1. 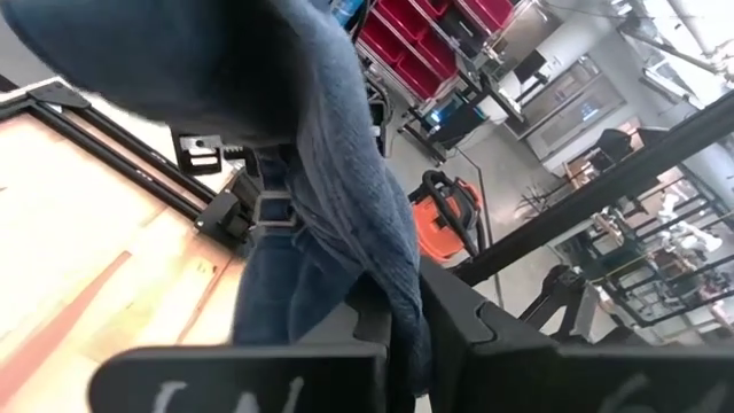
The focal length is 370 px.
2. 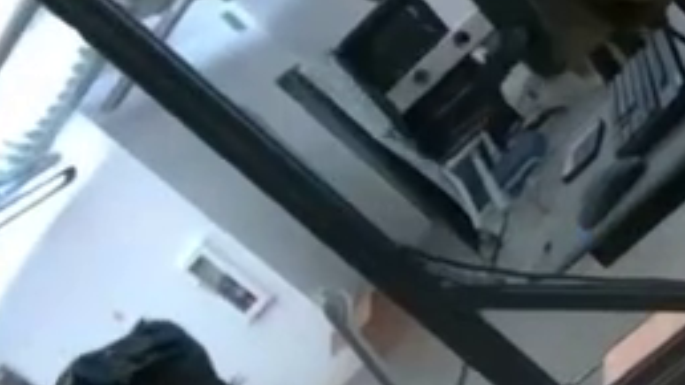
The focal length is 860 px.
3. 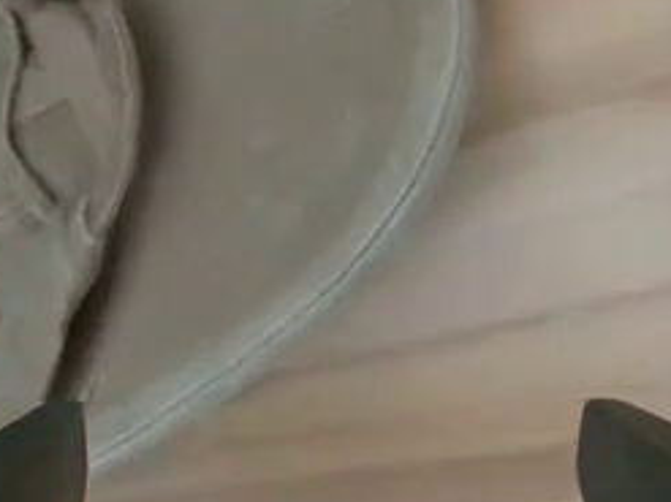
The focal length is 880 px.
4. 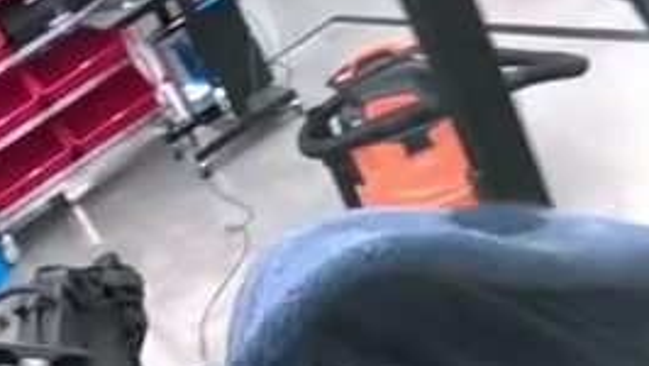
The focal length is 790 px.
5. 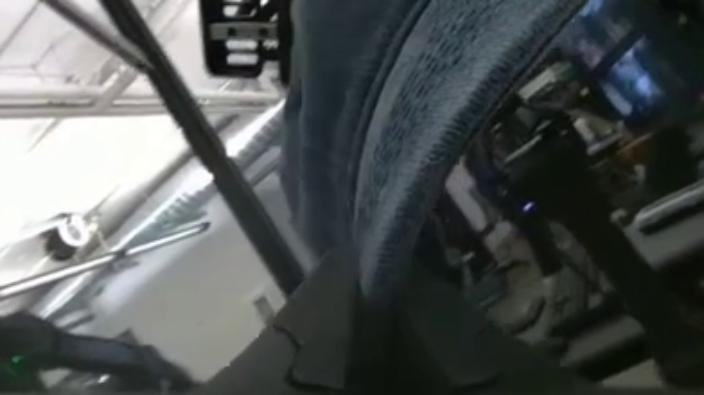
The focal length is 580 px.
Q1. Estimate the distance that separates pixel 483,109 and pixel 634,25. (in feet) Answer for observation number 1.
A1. 7.3

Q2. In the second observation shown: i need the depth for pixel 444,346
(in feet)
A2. 2.7

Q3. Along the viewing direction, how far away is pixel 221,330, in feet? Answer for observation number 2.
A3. 16.8

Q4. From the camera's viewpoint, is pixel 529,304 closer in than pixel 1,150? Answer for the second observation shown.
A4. yep

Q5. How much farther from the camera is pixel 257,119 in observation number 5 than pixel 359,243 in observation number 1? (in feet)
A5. 16.1

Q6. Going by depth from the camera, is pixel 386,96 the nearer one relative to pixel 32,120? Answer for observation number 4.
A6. yep

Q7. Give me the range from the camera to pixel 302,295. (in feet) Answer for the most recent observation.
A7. 0.3

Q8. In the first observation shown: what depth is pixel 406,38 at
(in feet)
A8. 13.2

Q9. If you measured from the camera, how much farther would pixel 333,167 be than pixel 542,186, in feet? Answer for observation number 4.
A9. 6.8

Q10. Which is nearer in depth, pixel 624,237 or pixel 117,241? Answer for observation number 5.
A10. pixel 624,237

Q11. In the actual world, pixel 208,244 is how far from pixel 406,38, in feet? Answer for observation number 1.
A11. 12.9

